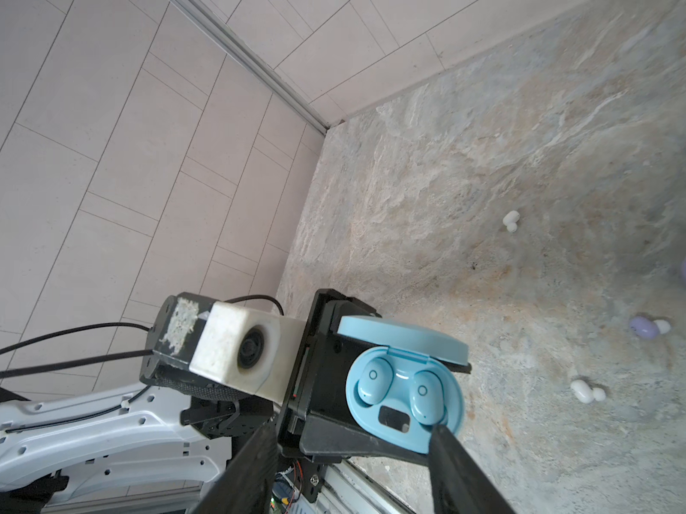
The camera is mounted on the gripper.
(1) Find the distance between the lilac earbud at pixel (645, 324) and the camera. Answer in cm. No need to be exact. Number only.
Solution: 27
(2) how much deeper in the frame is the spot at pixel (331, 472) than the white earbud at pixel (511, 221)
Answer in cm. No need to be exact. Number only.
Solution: 7
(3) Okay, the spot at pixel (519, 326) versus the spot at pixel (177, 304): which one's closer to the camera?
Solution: spot at pixel (177, 304)
